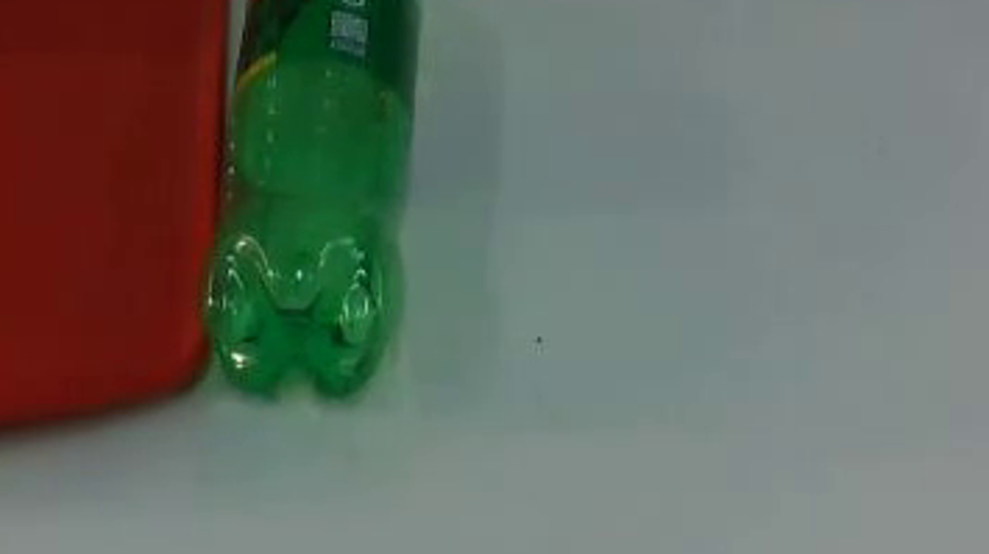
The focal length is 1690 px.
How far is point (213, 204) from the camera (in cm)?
57.2
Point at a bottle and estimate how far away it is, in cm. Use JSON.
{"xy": [302, 285], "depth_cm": 48.2}
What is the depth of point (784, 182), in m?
0.568
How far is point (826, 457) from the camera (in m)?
0.492
